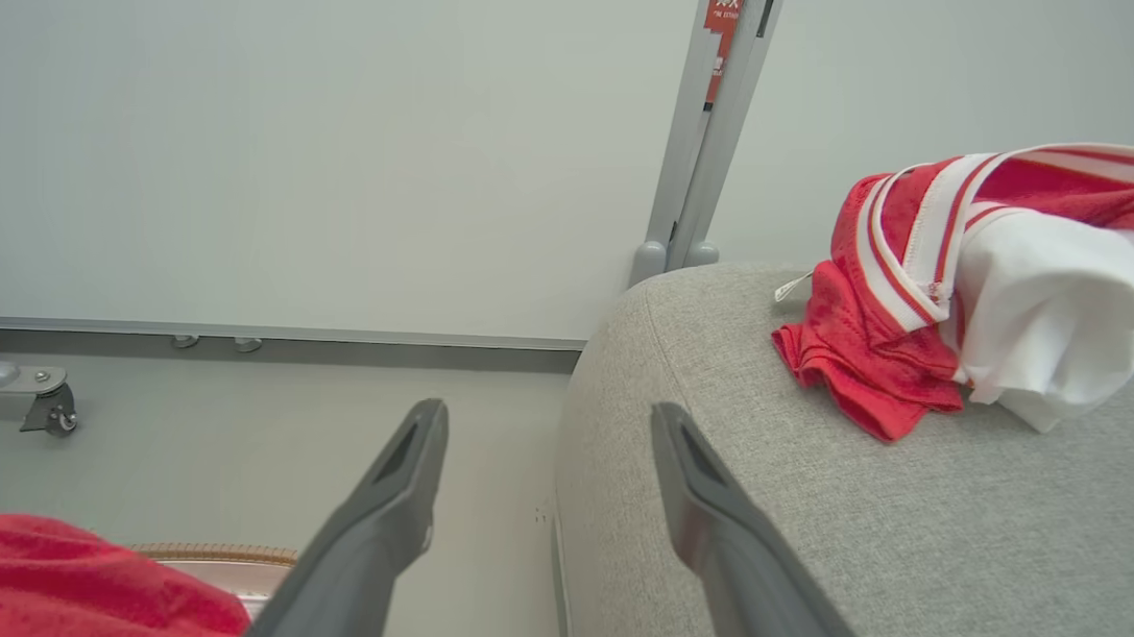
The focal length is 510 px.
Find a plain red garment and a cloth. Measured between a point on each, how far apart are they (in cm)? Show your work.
Plain red garment: at (867, 347), depth ~ 24.5 cm
Cloth: at (996, 298), depth ~ 20.8 cm
Gap across the image ~ 3.7 cm
Depth gap = 24.5 - 20.8 = 3.7 cm
Straight-line distance = sqrt(gap across the image**2 + depth gap**2) = sqrt(3.7**2 + 3.7**2) = 5.2 cm
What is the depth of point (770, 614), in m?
0.064
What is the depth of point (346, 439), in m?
0.665
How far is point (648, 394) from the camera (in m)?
0.309
